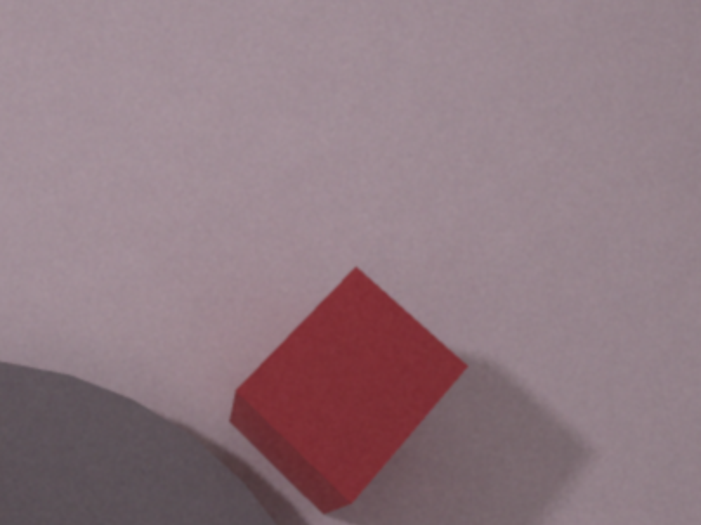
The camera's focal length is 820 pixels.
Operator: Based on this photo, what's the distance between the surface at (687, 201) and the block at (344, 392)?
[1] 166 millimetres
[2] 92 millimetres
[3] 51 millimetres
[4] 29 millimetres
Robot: 1
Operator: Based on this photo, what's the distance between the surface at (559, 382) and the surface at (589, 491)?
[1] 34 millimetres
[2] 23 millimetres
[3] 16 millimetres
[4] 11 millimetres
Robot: 1
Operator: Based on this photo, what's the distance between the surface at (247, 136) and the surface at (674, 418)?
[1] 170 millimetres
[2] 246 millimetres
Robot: 1
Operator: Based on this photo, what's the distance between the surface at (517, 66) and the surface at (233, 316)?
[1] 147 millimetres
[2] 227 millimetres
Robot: 1
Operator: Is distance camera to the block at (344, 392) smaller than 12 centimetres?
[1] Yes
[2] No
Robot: 2
